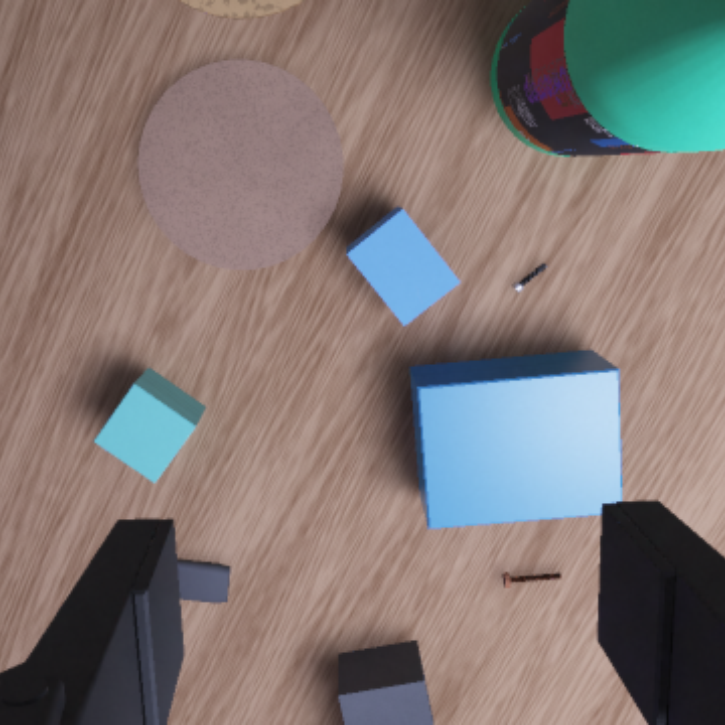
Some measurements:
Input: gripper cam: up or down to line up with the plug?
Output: Down.
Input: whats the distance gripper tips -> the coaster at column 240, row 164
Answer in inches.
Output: 10.7 inches.
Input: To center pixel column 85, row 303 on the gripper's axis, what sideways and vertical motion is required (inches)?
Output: Left 4.5 inches; up 0.1 inches.
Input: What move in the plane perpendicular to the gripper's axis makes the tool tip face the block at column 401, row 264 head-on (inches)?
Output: Right 1.0 inches; up 0.9 inches.
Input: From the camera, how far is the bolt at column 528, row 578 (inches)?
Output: 16.4 inches.
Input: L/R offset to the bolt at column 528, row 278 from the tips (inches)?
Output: Right 3.3 inches.
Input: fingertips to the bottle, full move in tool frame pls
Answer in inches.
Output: Right 3.0 inches; up 3.4 inches; forward 3.9 inches.
